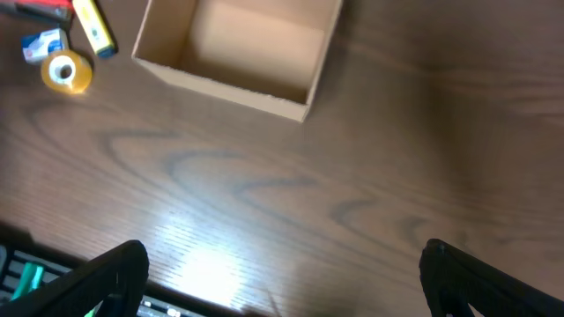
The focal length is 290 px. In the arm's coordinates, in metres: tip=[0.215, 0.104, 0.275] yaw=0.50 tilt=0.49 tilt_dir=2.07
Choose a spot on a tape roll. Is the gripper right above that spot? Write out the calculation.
Tape roll: pixel (65, 67)
Spot straight below the gripper: (280, 196)
Error right in the picture ≈ -0.289 m
Error up in the picture ≈ 0.170 m
Picture right, in the arm's axes = (cos(yaw), sin(yaw)) = (cos(0.50), sin(0.50)) = (0.878, 0.479)
Picture up, in the arm's axes = (-sin(yaw), cos(yaw)) = (-0.479, 0.878)
Move = error right × picture right + error up × picture up = -0.289 × (0.878, 0.479) + 0.170 × (-0.479, 0.878) = (-0.335, 0.011) m
Goal = tip + move = (0.215, 0.104) + (-0.335, 0.011) = (-0.120, 0.115) m
Length of the move = √((-0.335)² + 0.011²) = 0.335 m
Lined up (within 0.02 m)? 0.335 ≥ 0.02, so no
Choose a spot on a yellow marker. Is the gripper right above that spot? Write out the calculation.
Yellow marker: pixel (99, 36)
Spot straight below the gripper: (280, 196)
Error right in the picture ≈ -0.241 m
Error up in the picture ≈ 0.209 m
Picture right, in the arm's axes = (cos(yaw), sin(yaw)) = (cos(0.50), sin(0.50)) = (0.878, 0.479)
Picture up, in the arm's axes = (-sin(yaw), cos(yaw)) = (-0.479, 0.878)
Move = error right × picture right + error up × picture up = -0.241 × (0.878, 0.479) + 0.209 × (-0.479, 0.878) = (-0.312, 0.068) m
Goal = tip + move = (0.215, 0.104) + (-0.312, 0.068) = (-0.097, 0.172) m
Length of the move = √((-0.312)² + 0.068²) = 0.319 m
Lined up (within 0.02 m)? 0.319 ≥ 0.02, so no
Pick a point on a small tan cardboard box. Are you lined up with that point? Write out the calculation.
Small tan cardboard box: pixel (238, 49)
Spot straight below the gripper: (280, 196)
Error right in the picture ≈ -0.059 m
Error up in the picture ≈ 0.199 m
Picture right, in the arm's axes = (cos(yaw), sin(yaw)) = (cos(0.50), sin(0.50)) = (0.878, 0.479)
Picture up, in the arm's axes = (-sin(yaw), cos(yaw)) = (-0.479, 0.878)
Move = error right × picture right + error up × picture up = -0.059 × (0.878, 0.479) + 0.199 × (-0.479, 0.878) = (-0.147, 0.146) m
Goal = tip + move = (0.215, 0.104) + (-0.147, 0.146) = (0.068, 0.250) m
Length of the move = √((-0.147)² + 0.146²) = 0.207 m
Lined up (within 0.02 m)? 0.207 ≥ 0.02, so no
